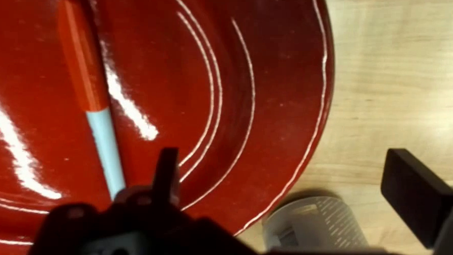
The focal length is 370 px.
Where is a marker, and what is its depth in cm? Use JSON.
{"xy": [83, 54], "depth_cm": 14.8}
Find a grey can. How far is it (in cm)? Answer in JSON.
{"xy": [309, 221], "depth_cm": 24.0}
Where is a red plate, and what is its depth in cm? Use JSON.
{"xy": [274, 38], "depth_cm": 15.2}
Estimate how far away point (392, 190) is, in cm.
15.3
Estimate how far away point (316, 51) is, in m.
0.156
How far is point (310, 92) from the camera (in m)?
0.169
